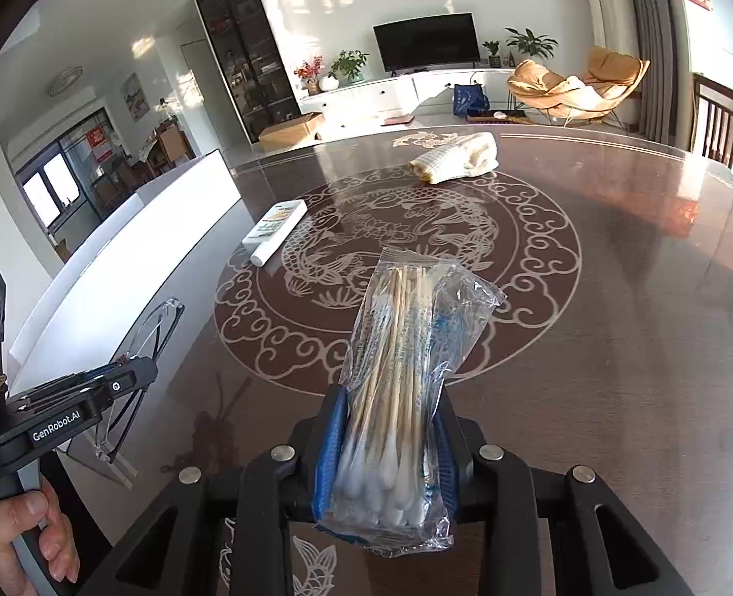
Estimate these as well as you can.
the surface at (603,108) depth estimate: 111.8 cm.
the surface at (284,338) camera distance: 23.0 cm.
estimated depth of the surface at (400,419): 9.7 cm.
